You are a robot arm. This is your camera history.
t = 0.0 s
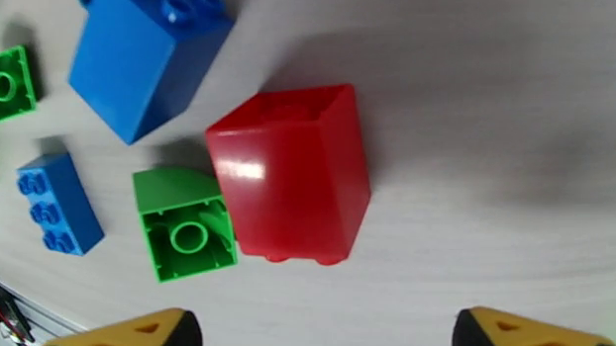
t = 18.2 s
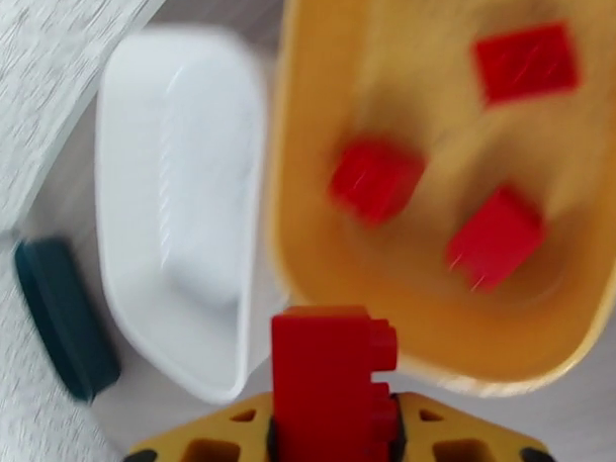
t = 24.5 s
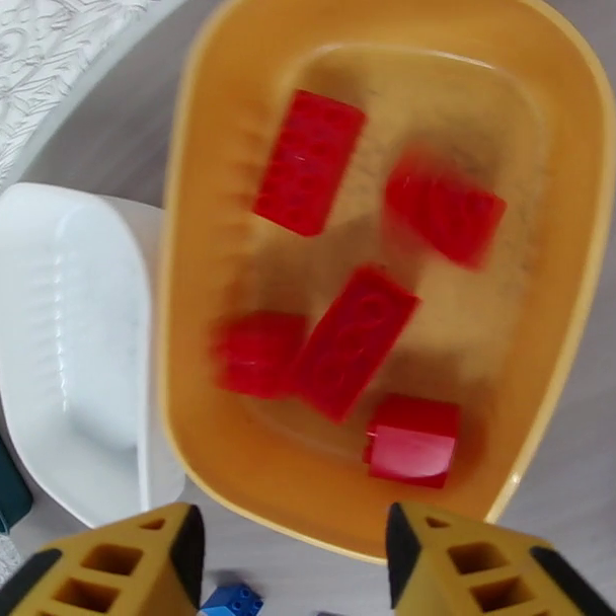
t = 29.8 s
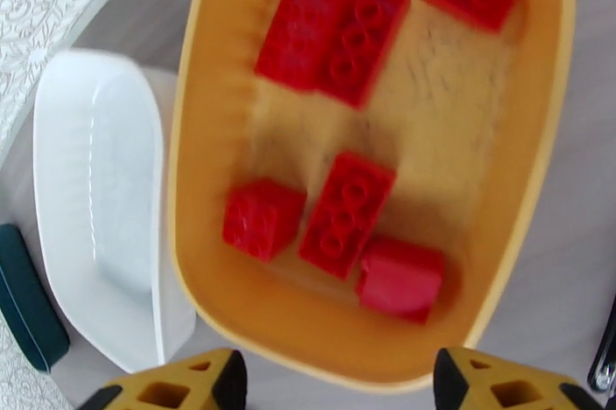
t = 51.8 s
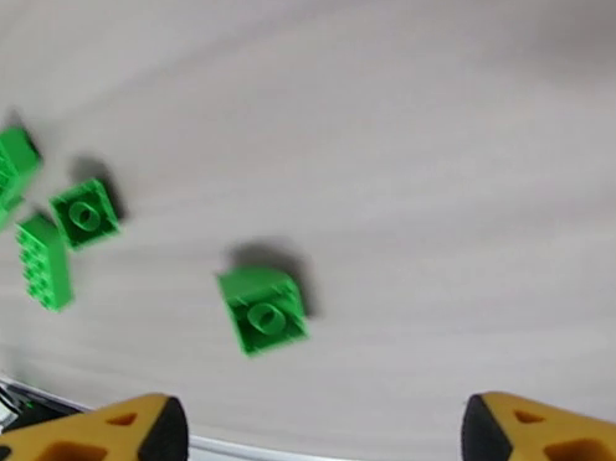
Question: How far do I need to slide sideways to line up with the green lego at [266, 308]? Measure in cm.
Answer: It comes to 3.1cm to the left.

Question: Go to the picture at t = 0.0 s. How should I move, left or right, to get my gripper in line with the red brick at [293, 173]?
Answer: Left, no doubt.

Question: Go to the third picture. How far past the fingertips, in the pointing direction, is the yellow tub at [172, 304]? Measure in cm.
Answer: The yellow tub at [172, 304] is 10.4cm ahead.

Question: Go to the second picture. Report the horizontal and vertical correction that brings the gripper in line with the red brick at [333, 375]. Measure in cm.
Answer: 0.4cm to the left and 2.2cm up.

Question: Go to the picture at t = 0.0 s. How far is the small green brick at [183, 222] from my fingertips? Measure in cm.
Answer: Something like 6.6cm.

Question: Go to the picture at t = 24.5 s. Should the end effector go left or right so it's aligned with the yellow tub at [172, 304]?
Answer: Left for the yellow tub at [172, 304].

